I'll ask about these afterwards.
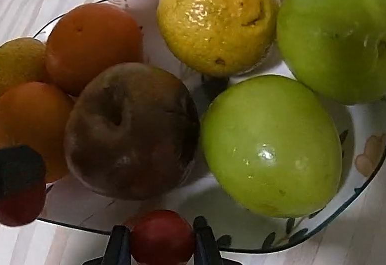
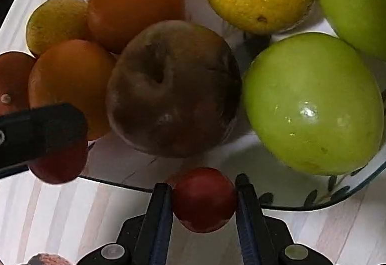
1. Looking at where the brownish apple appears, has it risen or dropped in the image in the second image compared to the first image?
risen
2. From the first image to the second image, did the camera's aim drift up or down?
down
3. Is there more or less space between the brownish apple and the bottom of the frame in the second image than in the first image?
more
